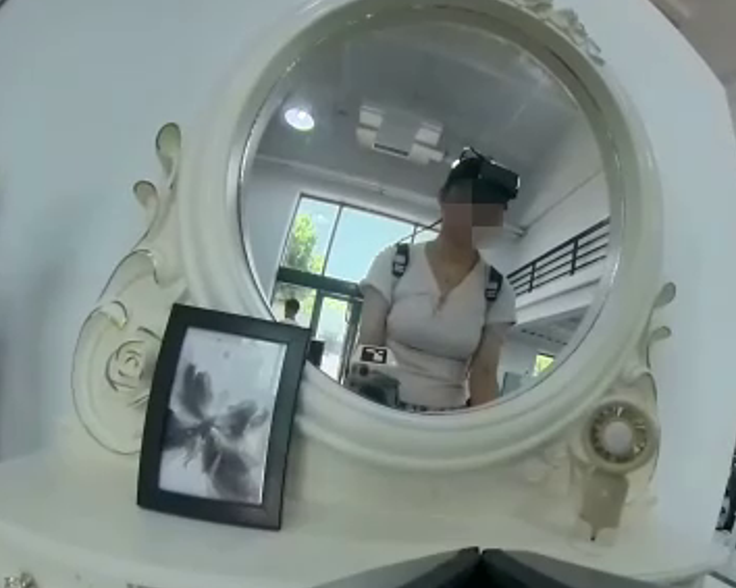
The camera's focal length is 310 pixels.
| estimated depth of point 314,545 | 18.6 cm |
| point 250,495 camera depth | 20.6 cm |
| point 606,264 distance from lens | 33.3 cm |
